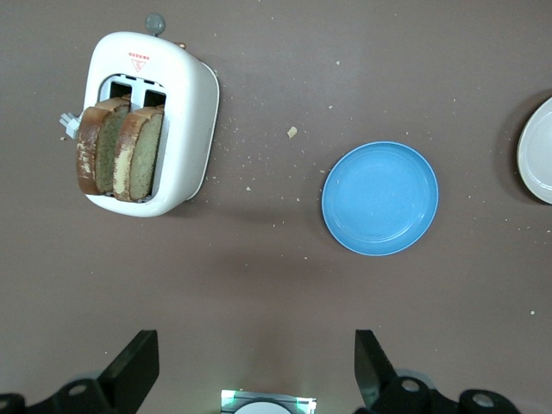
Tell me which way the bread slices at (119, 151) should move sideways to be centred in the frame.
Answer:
Right
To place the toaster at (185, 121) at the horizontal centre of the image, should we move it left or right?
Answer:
Right
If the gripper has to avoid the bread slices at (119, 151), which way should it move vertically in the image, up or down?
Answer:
Down
